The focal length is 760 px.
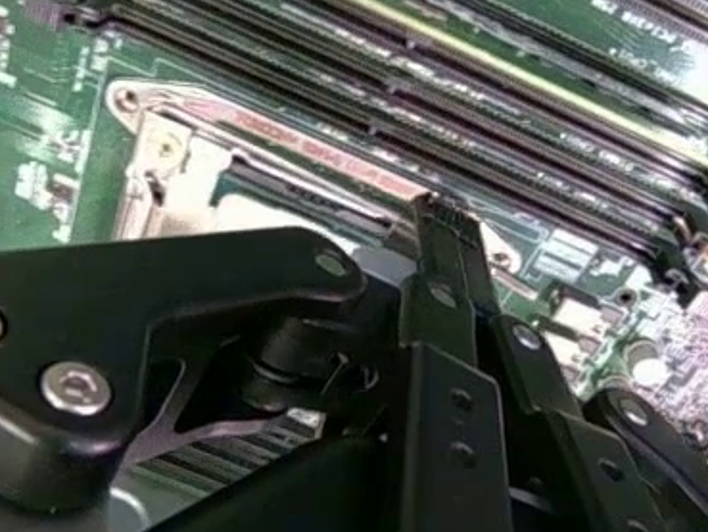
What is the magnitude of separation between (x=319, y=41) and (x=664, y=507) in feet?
0.362

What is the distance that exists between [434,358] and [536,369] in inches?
1.04

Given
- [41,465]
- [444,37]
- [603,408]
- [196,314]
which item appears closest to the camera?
[41,465]

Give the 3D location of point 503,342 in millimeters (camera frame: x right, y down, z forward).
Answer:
(24, 12, 121)

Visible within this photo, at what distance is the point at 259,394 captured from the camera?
111mm

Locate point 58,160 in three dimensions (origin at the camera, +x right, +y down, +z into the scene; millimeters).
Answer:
(-71, -25, 186)

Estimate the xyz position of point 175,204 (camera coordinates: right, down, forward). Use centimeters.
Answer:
(-4.2, -1.4, 18.0)

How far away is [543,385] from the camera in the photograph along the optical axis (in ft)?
0.374

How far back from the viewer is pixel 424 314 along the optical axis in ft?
0.372

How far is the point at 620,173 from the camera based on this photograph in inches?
6.50

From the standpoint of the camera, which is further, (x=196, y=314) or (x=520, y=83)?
(x=520, y=83)

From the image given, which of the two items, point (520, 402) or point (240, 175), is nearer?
point (520, 402)

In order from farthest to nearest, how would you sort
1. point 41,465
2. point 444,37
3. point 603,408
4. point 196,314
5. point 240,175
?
point 240,175 > point 444,37 > point 603,408 > point 196,314 > point 41,465

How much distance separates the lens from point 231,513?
7.1 cm

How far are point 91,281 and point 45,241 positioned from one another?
0.399 feet

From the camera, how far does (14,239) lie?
0.200 m

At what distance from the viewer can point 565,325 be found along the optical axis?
7.15 inches

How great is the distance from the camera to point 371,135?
0.552 ft

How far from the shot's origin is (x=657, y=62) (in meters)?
0.154

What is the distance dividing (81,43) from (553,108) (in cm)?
10.4

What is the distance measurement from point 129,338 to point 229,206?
0.318 ft

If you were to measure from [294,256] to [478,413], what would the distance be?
0.123 feet

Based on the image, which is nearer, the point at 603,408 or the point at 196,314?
the point at 196,314
